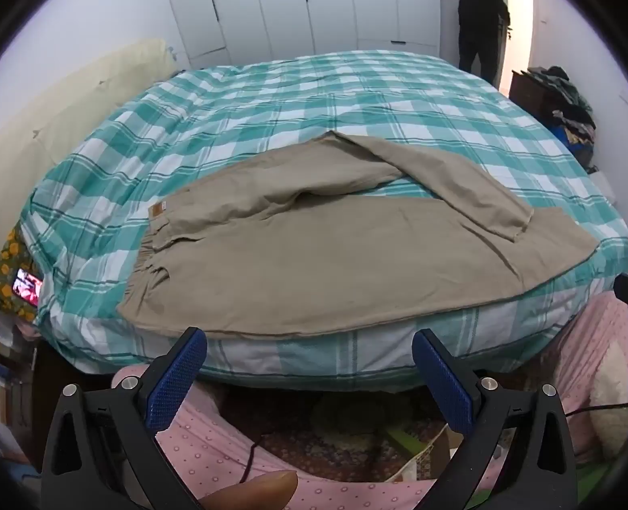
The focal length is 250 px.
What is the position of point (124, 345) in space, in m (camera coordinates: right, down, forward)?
(-0.349, 0.166, 0.337)

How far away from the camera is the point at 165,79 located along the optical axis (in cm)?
106.6

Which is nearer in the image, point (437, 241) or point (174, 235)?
point (437, 241)

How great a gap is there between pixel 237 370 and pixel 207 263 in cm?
16.9

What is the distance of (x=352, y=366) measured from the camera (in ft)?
0.984

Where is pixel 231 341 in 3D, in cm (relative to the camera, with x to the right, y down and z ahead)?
(-10.8, 11.3, 29.8)

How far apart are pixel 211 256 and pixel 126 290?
16.7 centimetres

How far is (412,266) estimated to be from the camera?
1.065 ft

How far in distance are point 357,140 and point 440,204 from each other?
0.753ft

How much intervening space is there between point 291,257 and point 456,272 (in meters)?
0.239

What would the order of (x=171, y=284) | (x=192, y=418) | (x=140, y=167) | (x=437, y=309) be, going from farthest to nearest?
(x=140, y=167) → (x=171, y=284) → (x=437, y=309) → (x=192, y=418)

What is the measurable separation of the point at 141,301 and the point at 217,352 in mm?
148

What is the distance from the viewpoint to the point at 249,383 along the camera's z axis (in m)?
0.335

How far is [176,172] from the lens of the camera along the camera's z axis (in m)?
0.574

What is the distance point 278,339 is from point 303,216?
216 mm

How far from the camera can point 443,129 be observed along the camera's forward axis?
560mm

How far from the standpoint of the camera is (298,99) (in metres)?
0.761

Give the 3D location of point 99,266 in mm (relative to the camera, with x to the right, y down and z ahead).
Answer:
(-489, 25, 409)

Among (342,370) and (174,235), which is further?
(174,235)

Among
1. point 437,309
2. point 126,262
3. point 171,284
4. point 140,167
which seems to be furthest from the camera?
point 140,167

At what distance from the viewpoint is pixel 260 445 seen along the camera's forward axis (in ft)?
1.894

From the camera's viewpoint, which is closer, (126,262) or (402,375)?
(402,375)

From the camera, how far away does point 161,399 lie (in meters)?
0.061
